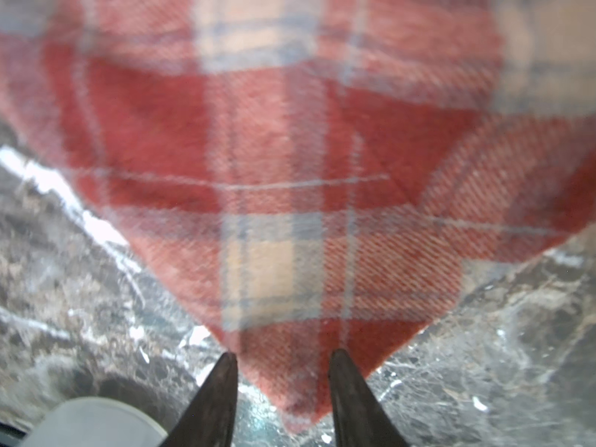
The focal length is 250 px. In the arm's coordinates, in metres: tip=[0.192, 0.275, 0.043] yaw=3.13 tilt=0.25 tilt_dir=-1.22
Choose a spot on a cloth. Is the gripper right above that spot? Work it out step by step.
Cloth: pixel (263, 205)
Spot straight below the gripper: (285, 330)
Error right in the image ≈ -0.010 m
Error up in the image ≈ 0.053 m
Image right, in the arm's axes = (cos(yaw), sin(yaw)) = (cos(3.13), sin(3.13)) = (-1.000, 0.012)
Image up, in the arm's axes = (-sin(yaw), cos(yaw)) = (-0.012, -1.000)
Move = error right × image right + error up × image up = -0.010 × (-1.000, 0.012) + 0.053 × (-0.012, -1.000) = (0.009, -0.053) m
New position = tip + move = (0.192, 0.275) + (0.009, -0.053) = (0.201, 0.222) m
Length of the move = √(0.009² + (-0.053)²) = 0.054 m
Lined up (within 0.02 m)? 0.054 ≥ 0.02, so no
